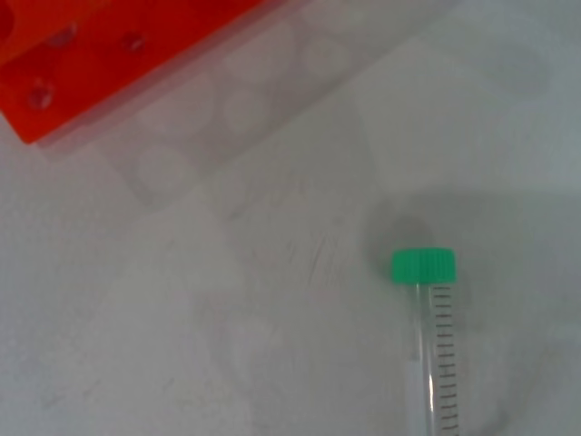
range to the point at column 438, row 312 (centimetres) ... 22.5
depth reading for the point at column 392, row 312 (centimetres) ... 22.3
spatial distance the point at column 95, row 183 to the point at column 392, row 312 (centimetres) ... 12.6
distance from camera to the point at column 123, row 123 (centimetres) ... 20.9
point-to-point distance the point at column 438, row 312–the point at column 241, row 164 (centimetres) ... 10.0
